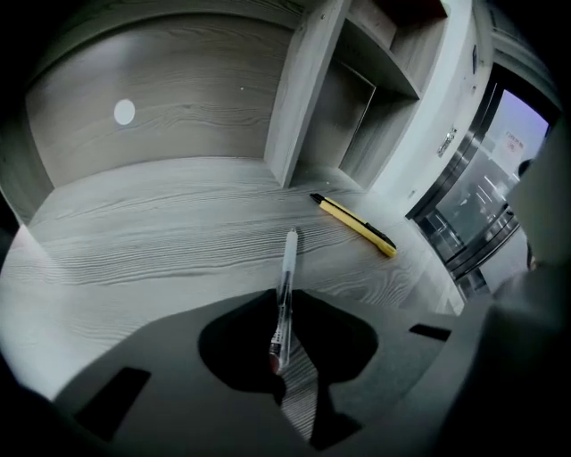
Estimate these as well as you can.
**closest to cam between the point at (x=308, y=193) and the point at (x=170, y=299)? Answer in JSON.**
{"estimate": "point at (x=170, y=299)"}

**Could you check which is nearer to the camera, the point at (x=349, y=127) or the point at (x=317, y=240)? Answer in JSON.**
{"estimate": "point at (x=317, y=240)"}

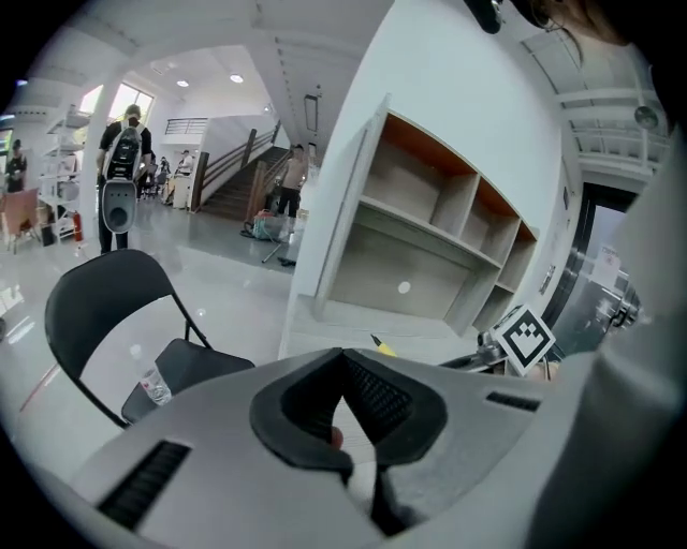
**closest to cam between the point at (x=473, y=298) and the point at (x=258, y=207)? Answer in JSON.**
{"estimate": "point at (x=473, y=298)"}

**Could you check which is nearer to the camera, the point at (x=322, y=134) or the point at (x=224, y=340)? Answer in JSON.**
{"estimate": "point at (x=224, y=340)"}

